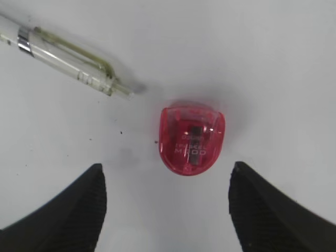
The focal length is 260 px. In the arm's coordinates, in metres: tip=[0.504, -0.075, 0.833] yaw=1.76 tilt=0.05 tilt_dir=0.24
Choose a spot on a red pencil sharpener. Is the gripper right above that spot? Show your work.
Red pencil sharpener: pixel (192, 137)
Spot straight below the gripper: (165, 141)
Offset right in the picture ≈ 0.015 m
Offset up in the picture ≈ 0.001 m
Picture right, in the arm's axes = (cos(yaw), sin(yaw)) = (cos(1.76), sin(1.76)) = (-0.188, 0.982)
Picture up, in the arm's axes = (-sin(yaw), cos(yaw)) = (-0.982, -0.188)
Move = offset right × picture right + offset up × picture up = 0.015 × (-0.188, 0.982) + 0.001 × (-0.982, -0.188) = (-0.004, 0.015) m
Goal = tip + move = (0.504, -0.075) + (-0.004, 0.015) = (0.500, -0.060) m
Distance to move = √((-0.004)² + 0.015²) = 0.016 m
Lined up (within 0.02 m)? 0.016 < 0.02, so yes
